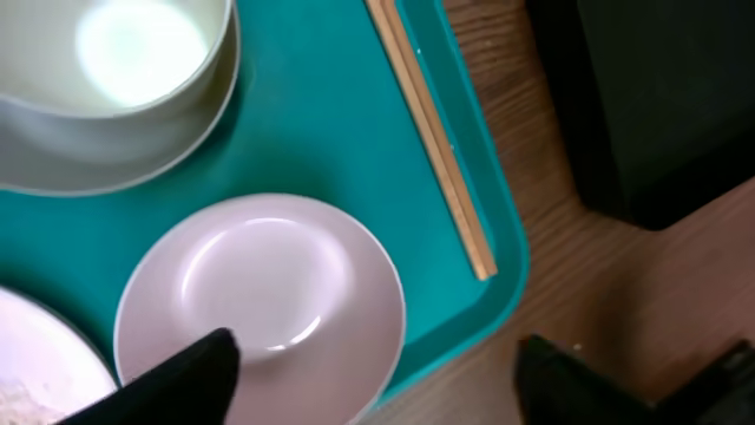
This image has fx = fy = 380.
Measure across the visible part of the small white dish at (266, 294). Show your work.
True size: about 12.0 cm
Edges: (118, 309), (405, 309)
Apparent size = 405 - 118 = 287 px
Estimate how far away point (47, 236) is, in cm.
17.6
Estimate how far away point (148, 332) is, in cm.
16.6
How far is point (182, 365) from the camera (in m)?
0.074
